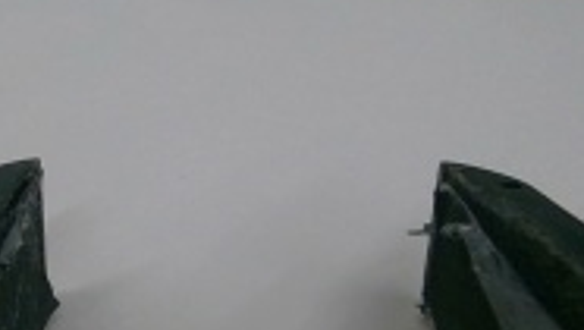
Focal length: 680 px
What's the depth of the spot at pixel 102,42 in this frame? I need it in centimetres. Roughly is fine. about 17 centimetres
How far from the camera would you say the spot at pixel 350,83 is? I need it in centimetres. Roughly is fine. about 17 centimetres
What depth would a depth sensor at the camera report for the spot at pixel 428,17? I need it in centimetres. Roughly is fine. about 20 centimetres
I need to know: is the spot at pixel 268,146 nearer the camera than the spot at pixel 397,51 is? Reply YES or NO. YES
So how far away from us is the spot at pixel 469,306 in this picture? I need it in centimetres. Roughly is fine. about 9 centimetres
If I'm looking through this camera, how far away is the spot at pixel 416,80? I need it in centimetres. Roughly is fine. about 17 centimetres
